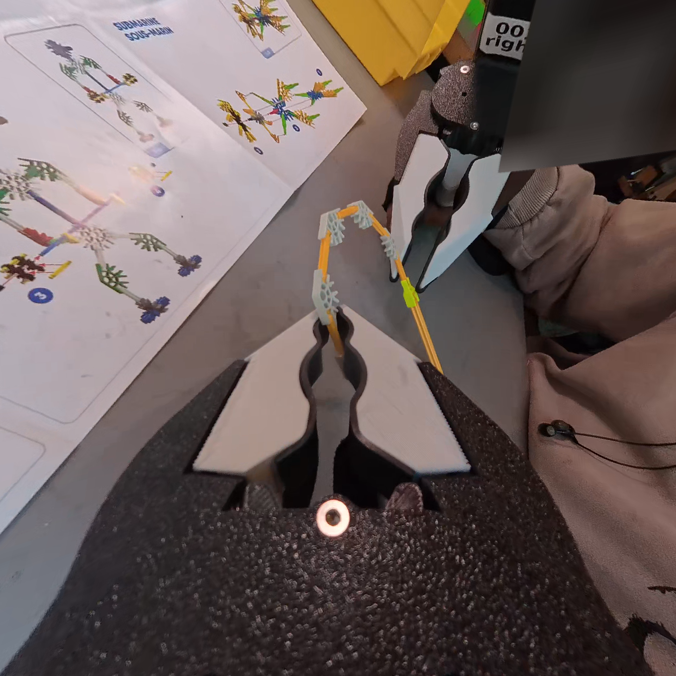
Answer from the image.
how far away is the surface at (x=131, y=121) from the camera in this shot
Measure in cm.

around 15.7 cm

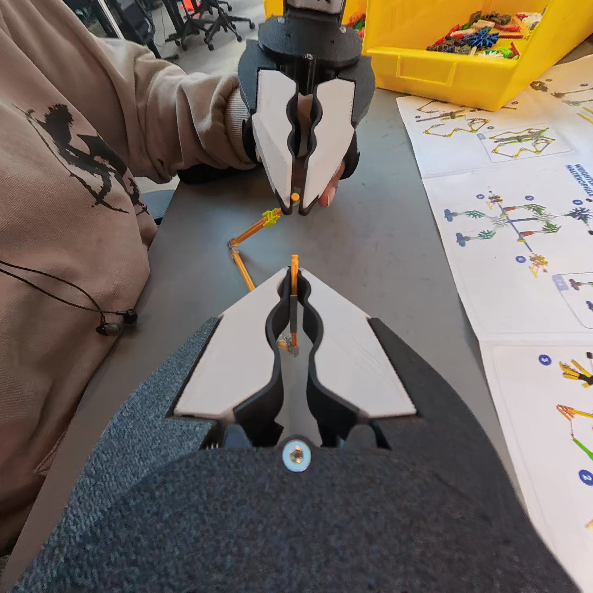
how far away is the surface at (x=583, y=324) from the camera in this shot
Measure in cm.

around 16.8 cm

